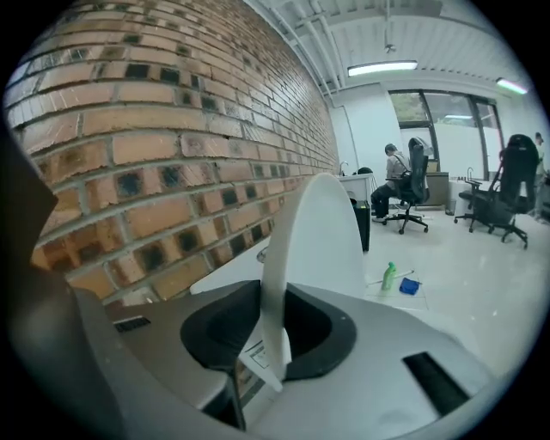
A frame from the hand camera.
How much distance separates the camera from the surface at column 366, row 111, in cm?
186.3
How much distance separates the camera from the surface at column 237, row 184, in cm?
32.7
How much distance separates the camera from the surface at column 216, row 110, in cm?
25.9
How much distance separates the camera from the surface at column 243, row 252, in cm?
34.0
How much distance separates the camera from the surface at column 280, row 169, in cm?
50.0
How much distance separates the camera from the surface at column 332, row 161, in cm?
163.5
